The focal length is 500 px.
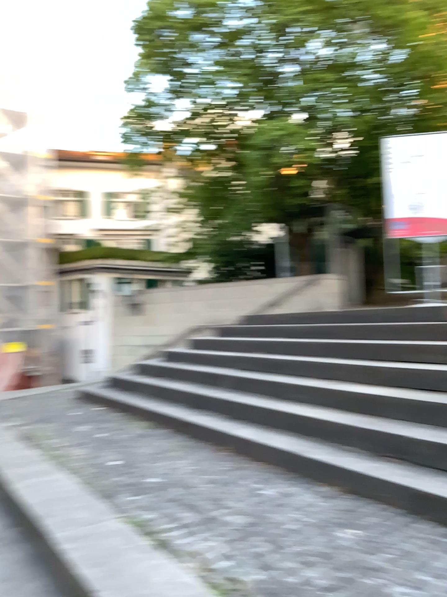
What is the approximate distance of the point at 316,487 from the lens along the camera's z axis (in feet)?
9.26

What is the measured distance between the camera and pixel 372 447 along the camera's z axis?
305cm

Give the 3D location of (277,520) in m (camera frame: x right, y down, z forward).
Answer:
(0.26, 1.09, 2.39)

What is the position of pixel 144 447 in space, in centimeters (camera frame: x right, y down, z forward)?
(-60, 119, 383)

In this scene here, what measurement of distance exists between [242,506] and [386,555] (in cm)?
81

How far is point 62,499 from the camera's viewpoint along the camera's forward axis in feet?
9.43

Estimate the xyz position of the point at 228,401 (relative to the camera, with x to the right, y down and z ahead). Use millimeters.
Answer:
(53, 1025, 4695)

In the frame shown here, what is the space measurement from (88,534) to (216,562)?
69cm

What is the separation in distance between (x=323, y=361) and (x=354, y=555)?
9.23 feet

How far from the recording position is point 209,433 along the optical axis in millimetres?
4160

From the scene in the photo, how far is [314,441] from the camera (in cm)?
338

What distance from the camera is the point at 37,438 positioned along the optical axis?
4332 millimetres

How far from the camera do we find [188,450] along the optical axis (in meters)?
3.72

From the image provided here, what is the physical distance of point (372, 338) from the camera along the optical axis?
482 centimetres

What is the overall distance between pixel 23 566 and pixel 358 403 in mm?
2378

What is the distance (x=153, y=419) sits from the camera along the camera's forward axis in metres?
4.86
